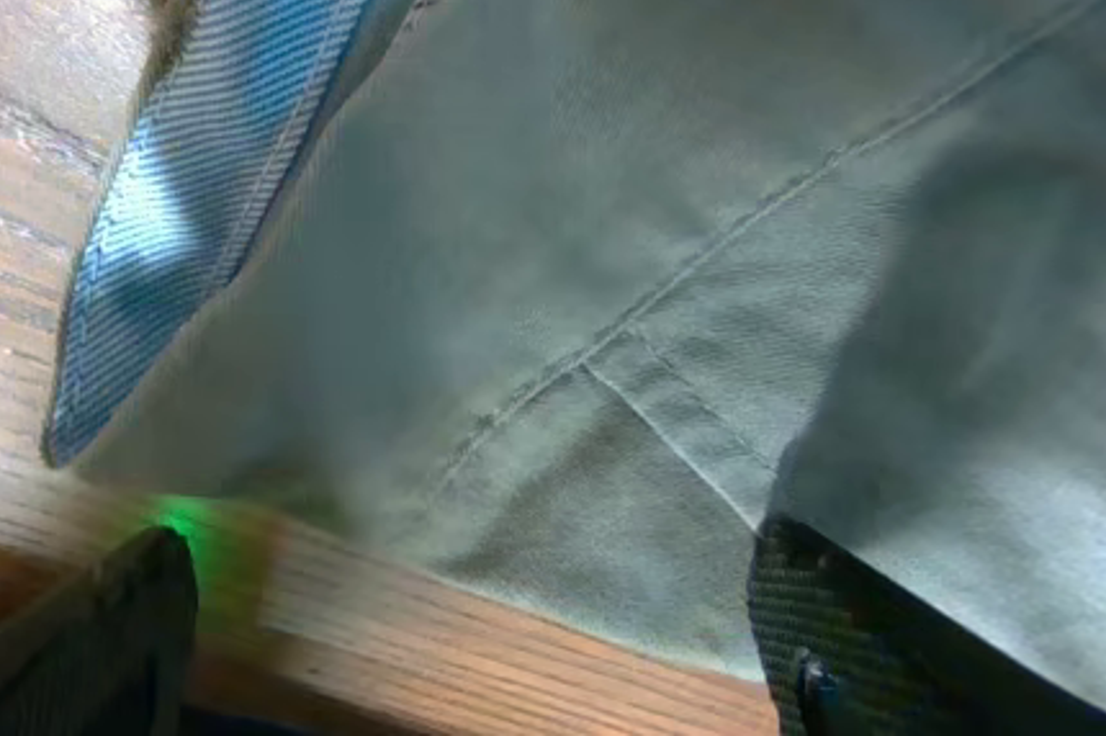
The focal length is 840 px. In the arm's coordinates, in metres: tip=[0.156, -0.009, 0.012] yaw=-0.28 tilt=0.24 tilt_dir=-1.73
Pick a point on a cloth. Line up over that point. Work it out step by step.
Cloth: pixel (780, 222)
Going straight down, the gripper lands at: (461, 442)
Gap right in the picture ≈ 0.034 m
Gap up in the picture ≈ 0.034 m
Picture right, in the arm's axes = (cos(yaw), sin(yaw)) = (cos(-0.28), sin(-0.28)) = (0.961, -0.276)
Picture up, in the arm's axes = (-sin(yaw), cos(yaw)) = (0.276, 0.961)
Move = gap right × picture right + gap up × picture up = 0.034 × (0.961, -0.276) + 0.034 × (0.276, 0.961) = (0.042, 0.023) m
Goal = tip + move = (0.156, -0.009) + (0.042, 0.023) = (0.198, 0.014) m
Length of the move = √(0.042² + 0.023²) = 0.048 m
Lined up already (within 0.02 m)? 0.048 ≥ 0.02, so no
